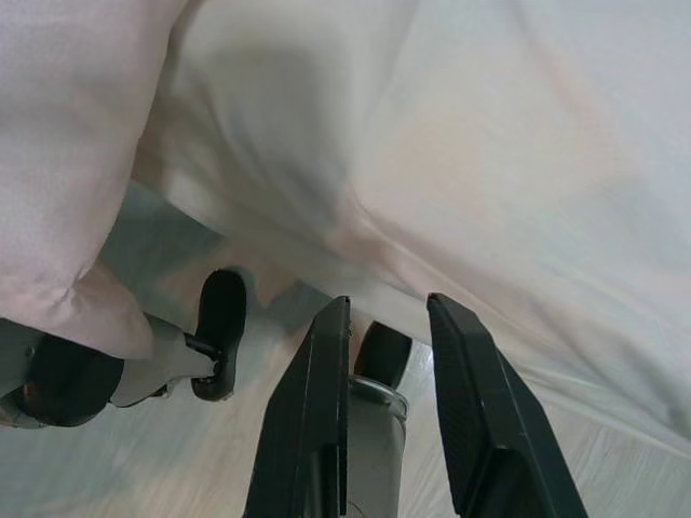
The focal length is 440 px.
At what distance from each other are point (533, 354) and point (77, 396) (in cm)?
31.3

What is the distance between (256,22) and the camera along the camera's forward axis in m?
0.16

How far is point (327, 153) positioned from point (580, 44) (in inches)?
3.88

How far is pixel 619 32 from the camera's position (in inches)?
6.09

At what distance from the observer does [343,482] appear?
71 mm

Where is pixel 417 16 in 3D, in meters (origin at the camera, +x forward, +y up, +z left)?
(0.160, 0.087, -0.026)

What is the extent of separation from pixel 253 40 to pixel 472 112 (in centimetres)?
8.5

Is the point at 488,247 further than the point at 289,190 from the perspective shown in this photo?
No

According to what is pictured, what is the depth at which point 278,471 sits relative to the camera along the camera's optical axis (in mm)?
64

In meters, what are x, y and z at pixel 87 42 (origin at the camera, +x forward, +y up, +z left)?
(0.106, 0.051, 0.064)

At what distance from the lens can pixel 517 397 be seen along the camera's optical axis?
74mm

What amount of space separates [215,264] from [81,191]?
0.59m

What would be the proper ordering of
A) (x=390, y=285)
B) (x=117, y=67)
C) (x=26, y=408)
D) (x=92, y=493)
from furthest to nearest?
(x=92, y=493) → (x=26, y=408) → (x=390, y=285) → (x=117, y=67)

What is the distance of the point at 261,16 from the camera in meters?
0.16

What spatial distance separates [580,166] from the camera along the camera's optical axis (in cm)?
15.3

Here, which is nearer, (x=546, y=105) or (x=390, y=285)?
(x=546, y=105)

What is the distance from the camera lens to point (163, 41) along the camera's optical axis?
0.13m

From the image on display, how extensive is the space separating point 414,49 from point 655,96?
3.41 inches

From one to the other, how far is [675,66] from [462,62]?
7.3 centimetres

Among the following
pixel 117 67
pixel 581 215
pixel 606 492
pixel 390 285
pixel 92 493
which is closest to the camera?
pixel 117 67

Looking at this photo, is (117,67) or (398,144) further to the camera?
(398,144)

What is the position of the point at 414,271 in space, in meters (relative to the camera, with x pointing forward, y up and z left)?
(0.180, -0.008, -0.028)

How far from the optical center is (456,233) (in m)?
0.16
